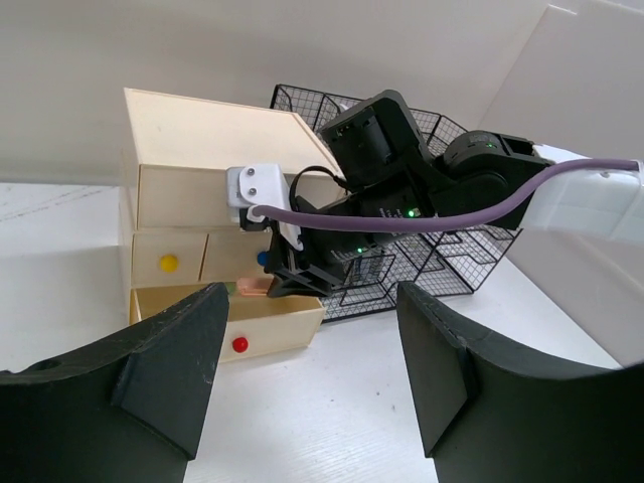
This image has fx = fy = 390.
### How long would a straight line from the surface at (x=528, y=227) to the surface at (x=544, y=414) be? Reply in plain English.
Taking depth into account, the surface at (x=528, y=227) and the surface at (x=544, y=414) are 288 millimeters apart.

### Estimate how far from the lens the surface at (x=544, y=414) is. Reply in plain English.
The camera is separated from the surface at (x=544, y=414) by 51 millimeters.

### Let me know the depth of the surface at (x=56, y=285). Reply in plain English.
The surface at (x=56, y=285) sits 498 millimeters from the camera.

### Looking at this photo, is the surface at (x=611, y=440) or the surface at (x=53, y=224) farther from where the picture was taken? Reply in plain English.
Seen from the camera, of the surface at (x=611, y=440) and the surface at (x=53, y=224) the further one is the surface at (x=53, y=224).

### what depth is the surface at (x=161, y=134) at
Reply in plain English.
The camera sees the surface at (x=161, y=134) at a depth of 398 millimeters.

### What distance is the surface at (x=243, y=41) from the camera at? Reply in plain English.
The photo places the surface at (x=243, y=41) at a depth of 648 millimeters.

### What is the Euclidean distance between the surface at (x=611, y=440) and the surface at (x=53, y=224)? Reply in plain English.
Going straight from the surface at (x=611, y=440) to the surface at (x=53, y=224) covers 685 millimeters.

